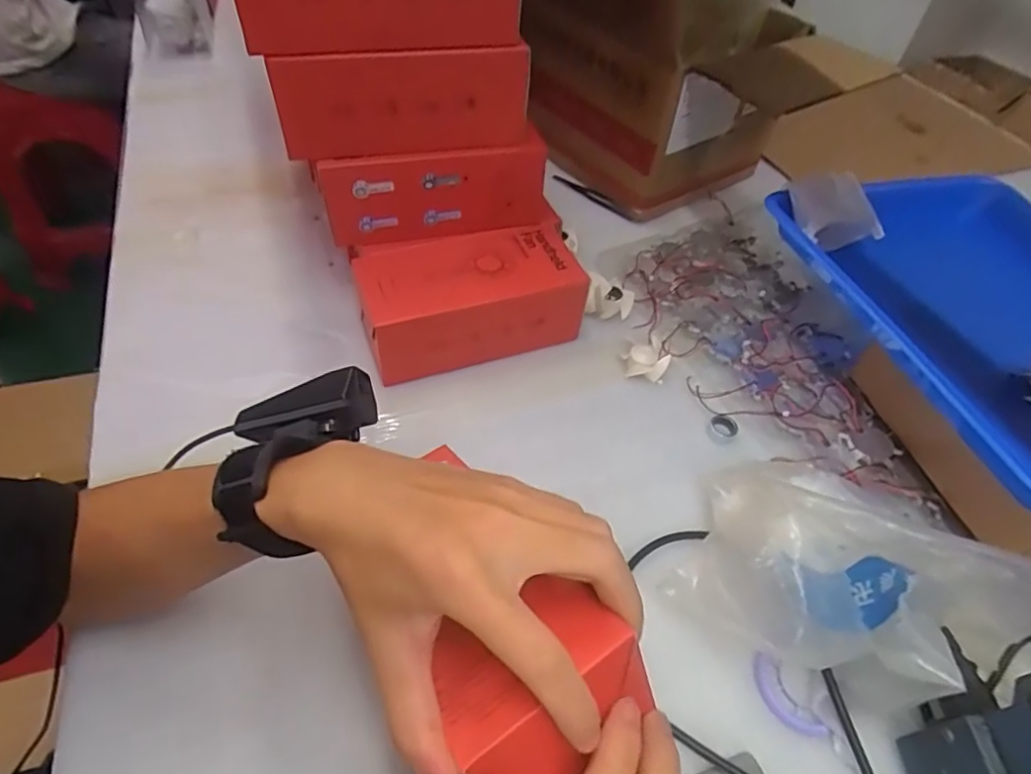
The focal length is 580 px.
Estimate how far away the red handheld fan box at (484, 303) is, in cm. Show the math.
Edges: (362, 323), (584, 270)
Actual size ≈ 19.8 cm
Apparent size = √((584 − 362)² + (323 − 270)²) = 228 px
Distance = focal length × actual size / apparent size = 580 × 19.8 / 228 = 50.4 cm
